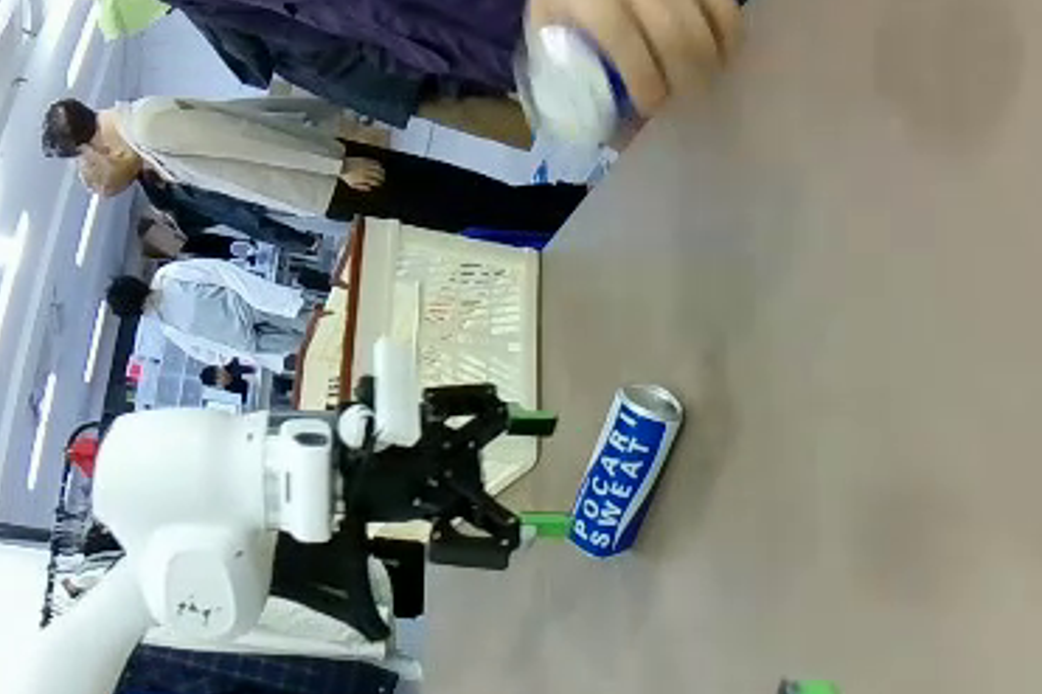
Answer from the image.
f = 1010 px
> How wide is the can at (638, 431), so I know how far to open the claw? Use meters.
0.051 m
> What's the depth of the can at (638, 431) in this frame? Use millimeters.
741 mm
